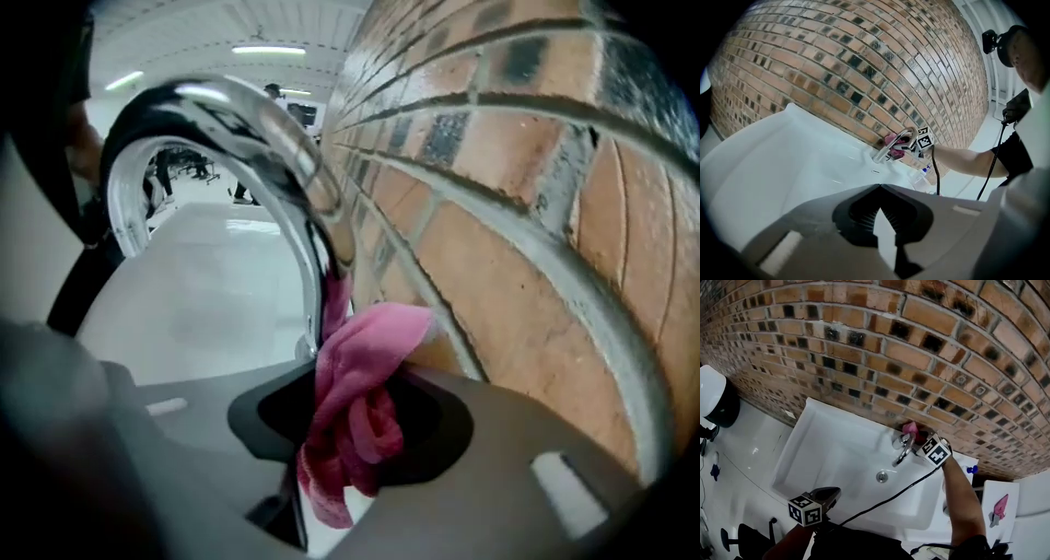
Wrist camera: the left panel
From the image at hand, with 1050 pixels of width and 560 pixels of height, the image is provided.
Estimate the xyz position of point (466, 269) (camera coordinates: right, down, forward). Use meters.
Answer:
(0.063, -0.004, 0.081)

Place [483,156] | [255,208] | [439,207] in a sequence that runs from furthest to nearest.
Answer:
[255,208], [439,207], [483,156]

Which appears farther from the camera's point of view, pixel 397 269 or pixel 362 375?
pixel 397 269

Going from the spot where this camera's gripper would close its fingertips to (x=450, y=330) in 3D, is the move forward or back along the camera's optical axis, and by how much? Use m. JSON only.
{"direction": "back", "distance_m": 0.020}

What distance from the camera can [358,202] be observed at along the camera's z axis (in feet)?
0.894

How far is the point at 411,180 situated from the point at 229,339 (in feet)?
1.125

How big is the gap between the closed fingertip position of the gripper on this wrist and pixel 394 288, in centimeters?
7.7

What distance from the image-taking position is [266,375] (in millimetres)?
64

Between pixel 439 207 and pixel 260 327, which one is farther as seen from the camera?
pixel 260 327

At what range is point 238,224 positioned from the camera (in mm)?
420

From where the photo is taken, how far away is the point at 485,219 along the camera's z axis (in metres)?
0.069

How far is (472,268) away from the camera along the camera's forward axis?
77 mm

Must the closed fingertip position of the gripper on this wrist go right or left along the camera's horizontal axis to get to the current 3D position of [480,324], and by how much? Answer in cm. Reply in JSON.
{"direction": "right", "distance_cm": 7.2}

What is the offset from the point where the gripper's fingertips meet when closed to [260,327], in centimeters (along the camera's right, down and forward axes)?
(-15.4, 3.6, 15.4)

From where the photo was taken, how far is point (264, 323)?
0.876ft

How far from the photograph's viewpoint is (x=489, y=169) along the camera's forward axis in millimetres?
63

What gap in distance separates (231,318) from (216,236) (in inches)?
10.26

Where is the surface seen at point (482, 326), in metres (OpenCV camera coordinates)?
(0.065, 0.025, 0.068)

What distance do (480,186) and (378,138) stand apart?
7.96 inches

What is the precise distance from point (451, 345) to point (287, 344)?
22.9 centimetres

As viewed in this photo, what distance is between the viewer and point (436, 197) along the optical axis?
0.103 m

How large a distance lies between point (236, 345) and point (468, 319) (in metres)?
0.314

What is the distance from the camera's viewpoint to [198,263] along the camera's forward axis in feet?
0.999

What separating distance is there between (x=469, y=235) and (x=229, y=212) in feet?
2.015

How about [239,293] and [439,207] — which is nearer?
[439,207]

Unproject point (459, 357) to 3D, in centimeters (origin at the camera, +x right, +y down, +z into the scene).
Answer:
(6.1, 4.6, 7.8)

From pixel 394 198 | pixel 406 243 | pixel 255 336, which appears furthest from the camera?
pixel 255 336
